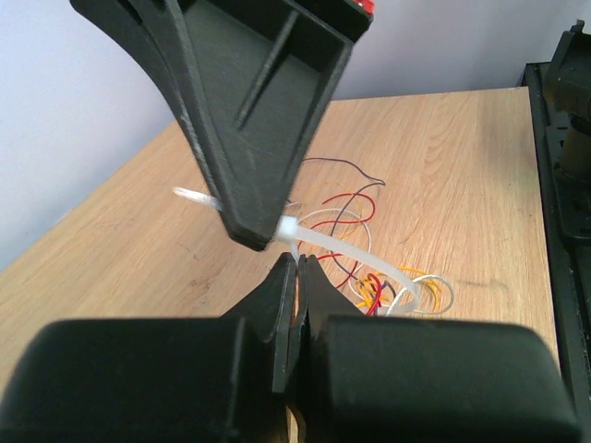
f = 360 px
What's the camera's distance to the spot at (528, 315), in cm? Roughly 29.7 cm from the viewpoint.
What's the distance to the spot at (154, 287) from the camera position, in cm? Somewhere near 43.4 cm.
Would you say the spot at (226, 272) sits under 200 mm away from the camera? No
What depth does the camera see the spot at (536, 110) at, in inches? 19.8 in.
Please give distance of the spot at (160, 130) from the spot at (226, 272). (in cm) Roughly 57.8 cm in a straight line.
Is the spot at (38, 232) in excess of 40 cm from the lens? Yes
